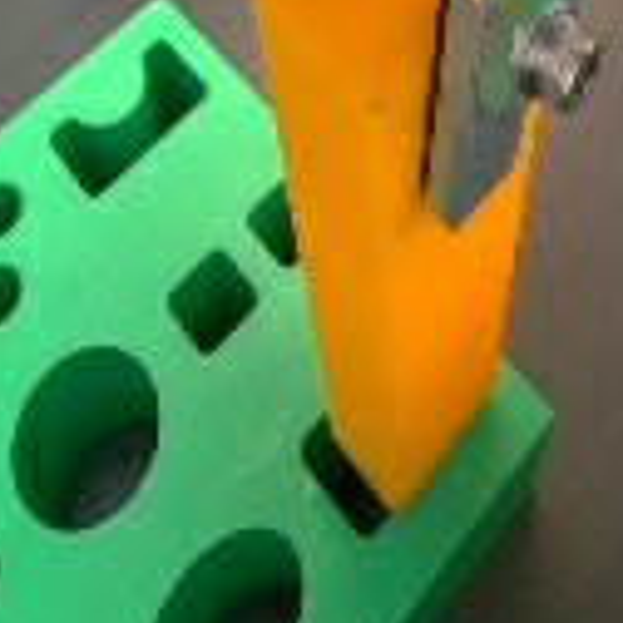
For this image, determine the depth of the spot at pixel (437, 96).
Answer: 12.8 cm
Please report the distance between the lens and the spot at pixel (12, 274).
Answer: 31.1 cm
Would you say the spot at pixel (215, 313) is behind the spot at pixel (220, 571), depth-wise, from the camera's view? Reply YES or NO.
Answer: YES
